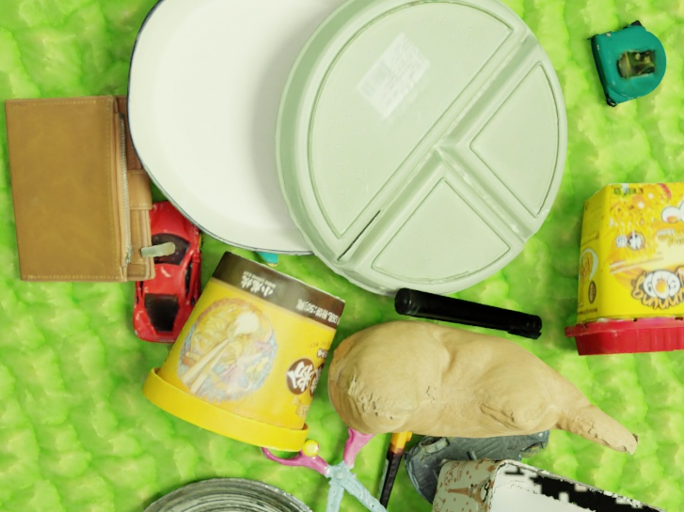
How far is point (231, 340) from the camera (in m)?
0.56
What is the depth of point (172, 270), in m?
0.62
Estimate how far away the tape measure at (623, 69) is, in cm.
66.7
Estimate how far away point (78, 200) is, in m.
0.59
